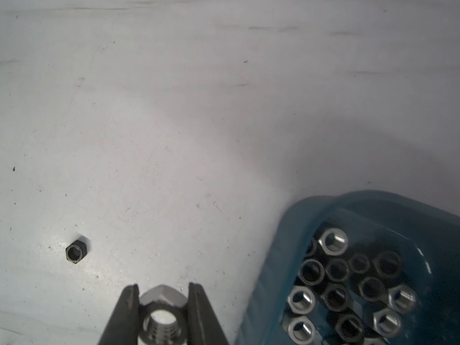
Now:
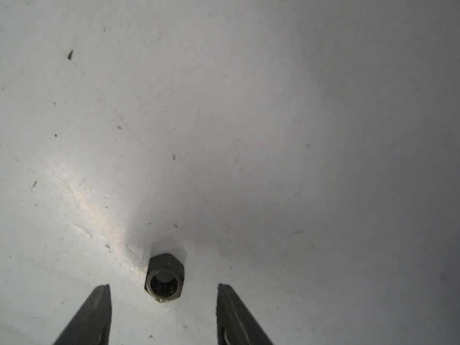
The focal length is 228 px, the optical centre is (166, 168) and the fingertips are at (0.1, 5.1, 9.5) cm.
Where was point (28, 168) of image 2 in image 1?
[6, 222]
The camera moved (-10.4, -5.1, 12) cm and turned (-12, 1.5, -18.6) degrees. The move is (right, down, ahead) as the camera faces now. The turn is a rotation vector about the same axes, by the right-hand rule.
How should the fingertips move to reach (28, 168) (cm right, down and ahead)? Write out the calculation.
In image 1: (6, 222)
Lens distortion: small, but non-square pixels can throw off triangulation
Depth ~ 10.6 cm
Right of the camera = (x - centre x) * depth / focal length = (28 - 166) * 10.6 / 228 = -6.4 cm
Down from the camera = (y - centre y) * depth / focal length = (168 - 168) * 10.6 / 228 = 0.0 cm
Offset = (right, down, depth) - fingertips = (-6.4, 0.0, 10.6) - (0.1, 5.1, 9.5) = (-6.5, -5.1, 1.1) cm
Between the fingers? no
